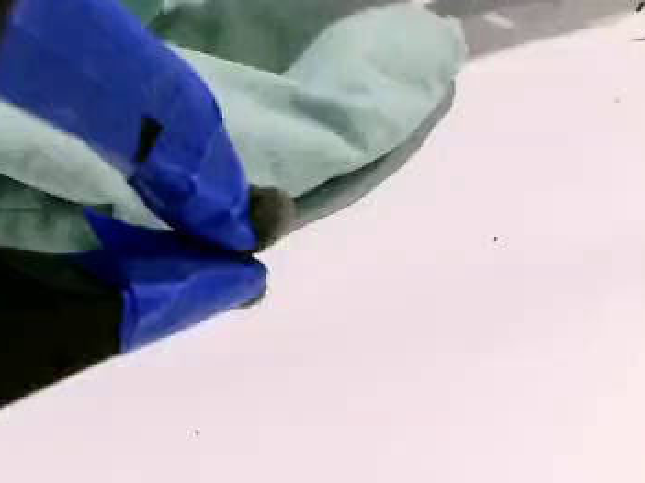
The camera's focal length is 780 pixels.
Does the camera see pixel <405, 333> from a shorter distance than pixel <122, 474>? No.
Please determine whether pixel <346, 136> is closer to the camera than pixel <388, 340>. No.
How far are pixel <561, 241> and pixel <122, 474> from each other? Round it. Approx. 0.13m.
Checking: how far is pixel <561, 241> from my camera right now? Round it. Approx. 0.21m.
